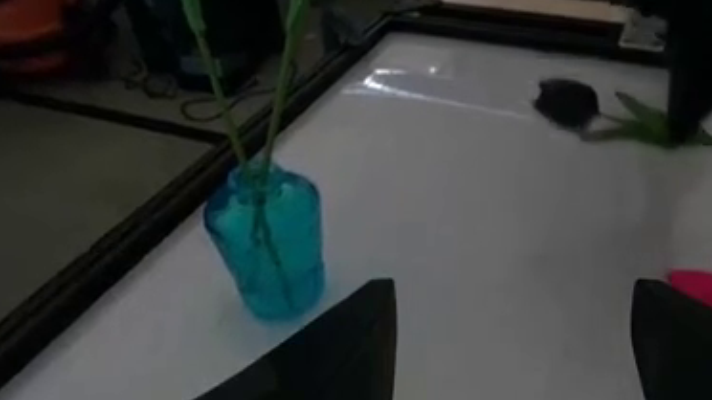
### Let me know whether pixel (x=477, y=345) is farther from the camera than 0.86 meters.
No.

### What's the camera depth reading for pixel (x=54, y=270), in m?
Approximately 1.868 meters.

### Tell me how far into the scene pixel (x=397, y=255) sits, measured from the camera. Use m.
It's roughly 0.463 meters from the lens.

### Compared with pixel (x=701, y=337), is pixel (x=588, y=307) farther from the camera?
Yes.

### Let me check the distance from pixel (x=477, y=345) to pixel (x=588, y=307). Use m.
About 0.082 meters.

### Which object has the greater depth, pixel (x=297, y=192) or pixel (x=450, y=182)?
Pixel (x=450, y=182) is the more distant one.

